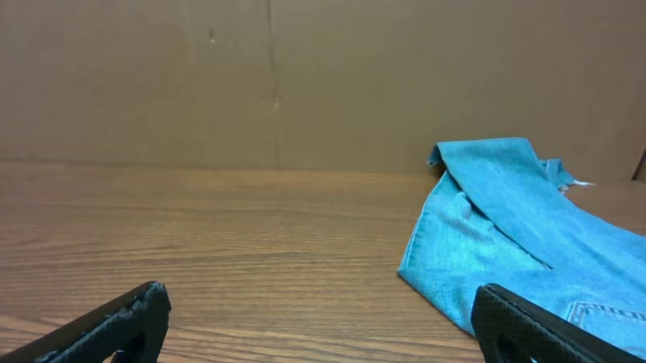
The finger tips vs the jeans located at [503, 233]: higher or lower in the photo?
Lower.

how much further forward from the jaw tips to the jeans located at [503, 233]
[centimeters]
30.2 cm.

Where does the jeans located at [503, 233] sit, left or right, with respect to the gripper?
Right.

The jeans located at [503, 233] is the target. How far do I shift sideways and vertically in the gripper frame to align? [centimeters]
24.7 cm to the right / 17.8 cm down.

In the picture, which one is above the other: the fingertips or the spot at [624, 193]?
The spot at [624, 193].

